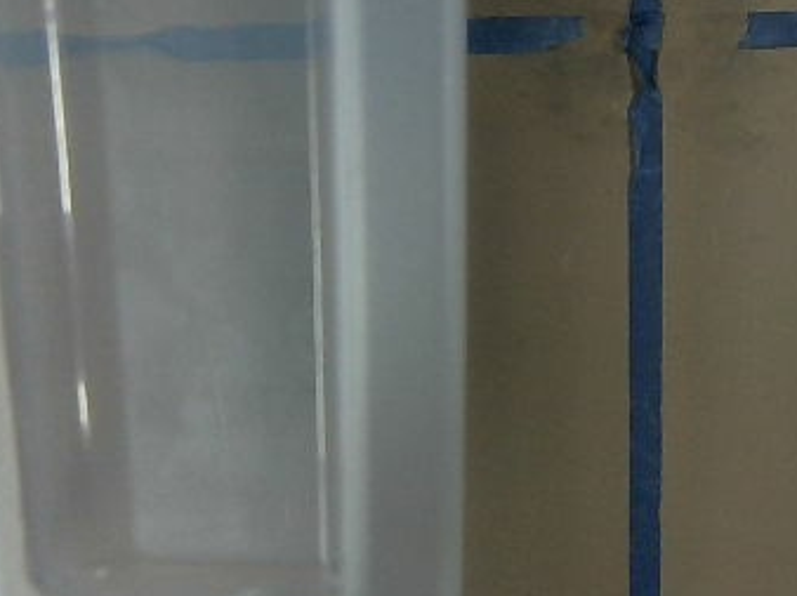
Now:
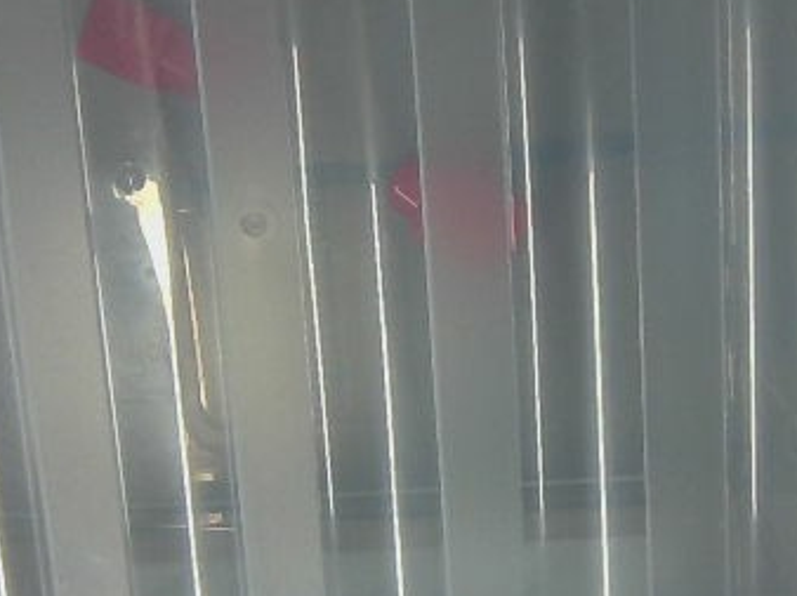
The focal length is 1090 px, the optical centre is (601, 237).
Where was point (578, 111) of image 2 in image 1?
out of view
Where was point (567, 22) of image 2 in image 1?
out of view
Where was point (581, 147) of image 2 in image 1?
out of view
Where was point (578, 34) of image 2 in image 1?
out of view
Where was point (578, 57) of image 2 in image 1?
out of view
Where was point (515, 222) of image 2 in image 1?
out of view
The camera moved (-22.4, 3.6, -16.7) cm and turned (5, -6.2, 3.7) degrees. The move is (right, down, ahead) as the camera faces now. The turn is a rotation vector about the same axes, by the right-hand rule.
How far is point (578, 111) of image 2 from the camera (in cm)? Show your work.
In image 1: out of view, so can't triangulate
Depth ~ 47.8 cm
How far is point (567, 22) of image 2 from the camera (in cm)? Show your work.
In image 1: out of view, so can't triangulate
Depth ~ 47.2 cm
